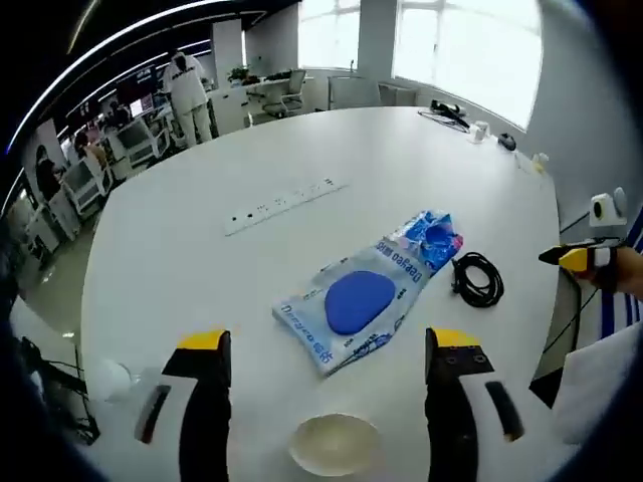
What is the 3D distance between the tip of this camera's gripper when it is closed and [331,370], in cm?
13.6

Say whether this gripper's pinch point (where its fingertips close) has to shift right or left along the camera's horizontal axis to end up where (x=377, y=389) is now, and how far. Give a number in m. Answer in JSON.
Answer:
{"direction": "right", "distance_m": 0.062}

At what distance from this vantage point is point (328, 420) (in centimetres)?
12.6

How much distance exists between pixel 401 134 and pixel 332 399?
35.32 inches

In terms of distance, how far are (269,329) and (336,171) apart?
1.332 feet

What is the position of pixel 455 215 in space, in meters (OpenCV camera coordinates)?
(0.295, -0.054, 0.425)

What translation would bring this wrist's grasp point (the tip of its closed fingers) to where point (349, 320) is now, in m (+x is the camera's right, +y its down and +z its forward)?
(0.030, 0.054, 0.130)

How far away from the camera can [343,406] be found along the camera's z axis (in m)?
0.191

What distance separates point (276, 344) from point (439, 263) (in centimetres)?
28.6

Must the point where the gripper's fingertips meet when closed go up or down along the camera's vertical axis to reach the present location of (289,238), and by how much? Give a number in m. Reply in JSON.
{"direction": "up", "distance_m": 0.051}

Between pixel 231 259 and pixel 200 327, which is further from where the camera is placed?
pixel 231 259

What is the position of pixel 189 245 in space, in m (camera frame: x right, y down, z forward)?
(-0.266, 0.013, 0.346)

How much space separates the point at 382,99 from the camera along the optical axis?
6.341 ft

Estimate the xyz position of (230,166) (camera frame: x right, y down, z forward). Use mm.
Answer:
(-283, -211, 546)

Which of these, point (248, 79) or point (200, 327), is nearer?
point (200, 327)

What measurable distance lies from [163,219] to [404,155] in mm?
717

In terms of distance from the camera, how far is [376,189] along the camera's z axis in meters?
0.471

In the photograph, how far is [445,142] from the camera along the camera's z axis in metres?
0.773

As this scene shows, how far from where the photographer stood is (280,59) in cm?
361.8

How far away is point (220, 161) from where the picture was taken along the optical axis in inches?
22.42

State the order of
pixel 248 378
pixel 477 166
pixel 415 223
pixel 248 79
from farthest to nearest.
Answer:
pixel 248 79 → pixel 477 166 → pixel 415 223 → pixel 248 378

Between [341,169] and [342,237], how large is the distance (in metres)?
0.240

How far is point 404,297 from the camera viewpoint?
0.926 ft

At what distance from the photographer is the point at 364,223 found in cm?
39.5

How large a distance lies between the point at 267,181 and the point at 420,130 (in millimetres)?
792

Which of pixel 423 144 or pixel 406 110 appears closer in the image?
pixel 423 144

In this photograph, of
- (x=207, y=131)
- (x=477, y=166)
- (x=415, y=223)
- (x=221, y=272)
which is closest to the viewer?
(x=221, y=272)
